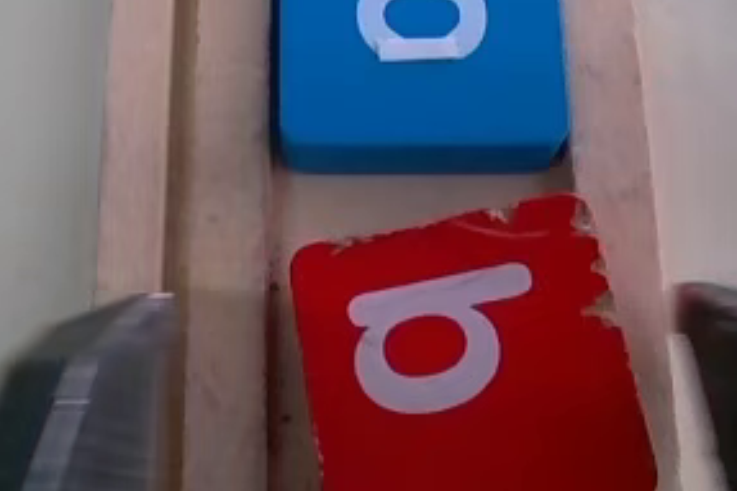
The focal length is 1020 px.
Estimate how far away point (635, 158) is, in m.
0.112
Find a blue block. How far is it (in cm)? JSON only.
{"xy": [422, 62], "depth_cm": 10.9}
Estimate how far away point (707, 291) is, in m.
0.101
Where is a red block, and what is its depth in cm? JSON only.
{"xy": [466, 358], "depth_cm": 9.8}
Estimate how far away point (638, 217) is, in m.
0.110
